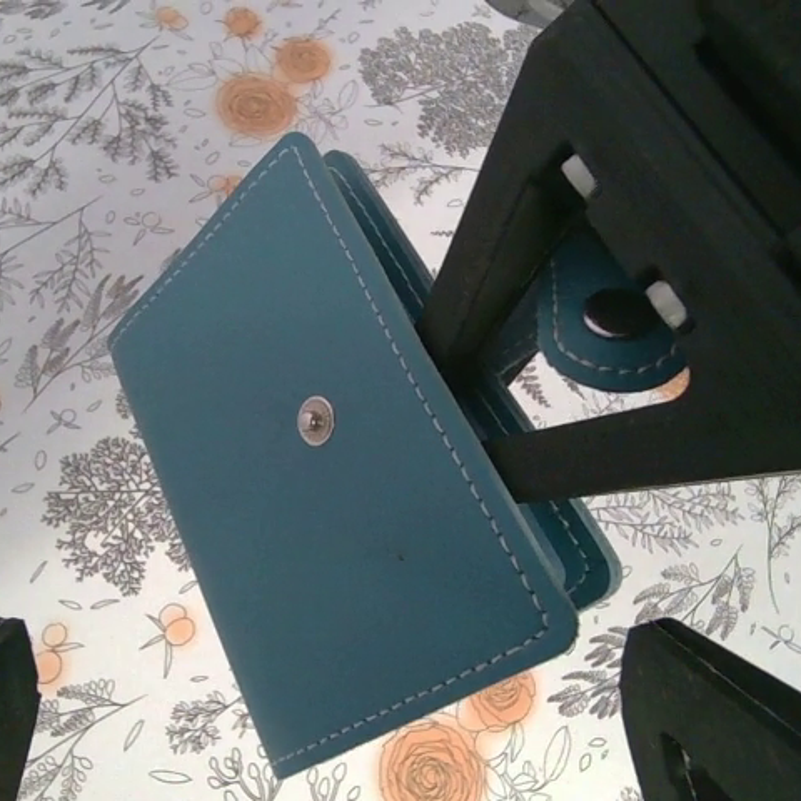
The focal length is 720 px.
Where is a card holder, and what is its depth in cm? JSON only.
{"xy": [396, 588], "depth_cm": 11.7}
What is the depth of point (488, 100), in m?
0.381
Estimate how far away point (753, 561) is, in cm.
30.7
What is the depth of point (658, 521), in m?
0.307
